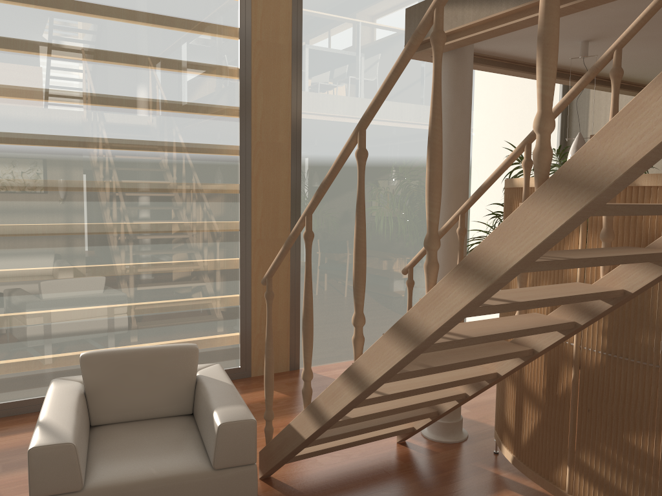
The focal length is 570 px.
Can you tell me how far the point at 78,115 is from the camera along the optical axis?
3.98m

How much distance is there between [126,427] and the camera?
110 inches

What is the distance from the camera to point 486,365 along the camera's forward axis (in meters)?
2.90

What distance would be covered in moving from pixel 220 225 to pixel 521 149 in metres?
2.61

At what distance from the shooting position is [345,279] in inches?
207

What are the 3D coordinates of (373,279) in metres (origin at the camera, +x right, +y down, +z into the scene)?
(0.41, 0.30, 5.41)

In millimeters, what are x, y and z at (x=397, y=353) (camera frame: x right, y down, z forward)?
(233, 367, 1992)

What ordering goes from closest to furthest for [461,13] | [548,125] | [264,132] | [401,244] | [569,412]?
1. [548,125]
2. [569,412]
3. [461,13]
4. [264,132]
5. [401,244]

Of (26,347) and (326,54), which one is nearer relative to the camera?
(26,347)

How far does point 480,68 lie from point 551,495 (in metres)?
2.66

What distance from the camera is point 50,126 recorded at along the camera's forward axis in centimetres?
390

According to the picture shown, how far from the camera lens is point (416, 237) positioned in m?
5.63

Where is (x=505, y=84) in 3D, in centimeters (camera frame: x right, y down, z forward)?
(184, -173, 607)

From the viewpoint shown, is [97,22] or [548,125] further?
[97,22]

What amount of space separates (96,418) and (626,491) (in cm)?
245

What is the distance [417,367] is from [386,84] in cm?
112

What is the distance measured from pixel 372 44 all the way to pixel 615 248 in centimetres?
364

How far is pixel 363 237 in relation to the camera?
2209 mm

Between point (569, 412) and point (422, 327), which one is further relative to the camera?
point (569, 412)

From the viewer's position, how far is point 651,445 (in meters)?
2.37

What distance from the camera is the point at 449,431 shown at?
11.9 feet

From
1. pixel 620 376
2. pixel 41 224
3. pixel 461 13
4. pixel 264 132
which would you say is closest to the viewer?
pixel 620 376

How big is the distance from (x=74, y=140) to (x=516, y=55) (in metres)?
3.07
